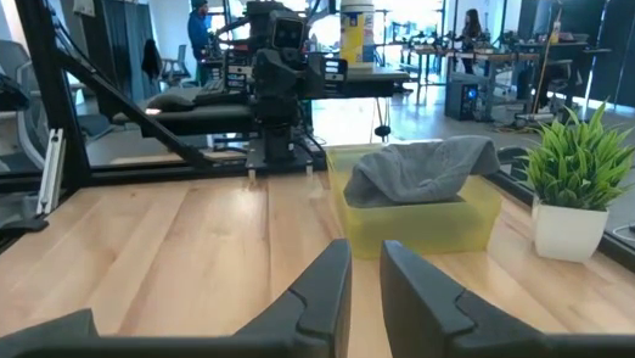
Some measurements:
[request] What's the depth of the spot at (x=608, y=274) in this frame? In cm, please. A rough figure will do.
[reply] 42
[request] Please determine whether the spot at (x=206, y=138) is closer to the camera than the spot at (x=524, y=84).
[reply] Yep.
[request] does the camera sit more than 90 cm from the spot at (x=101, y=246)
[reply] Nope.
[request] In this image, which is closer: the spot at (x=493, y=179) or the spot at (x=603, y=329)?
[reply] spot at (x=603, y=329)
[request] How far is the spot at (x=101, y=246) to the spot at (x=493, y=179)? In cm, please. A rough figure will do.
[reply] 62
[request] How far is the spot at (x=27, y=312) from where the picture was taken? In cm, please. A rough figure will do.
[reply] 39
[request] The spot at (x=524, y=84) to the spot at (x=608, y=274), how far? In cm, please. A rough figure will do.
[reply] 433
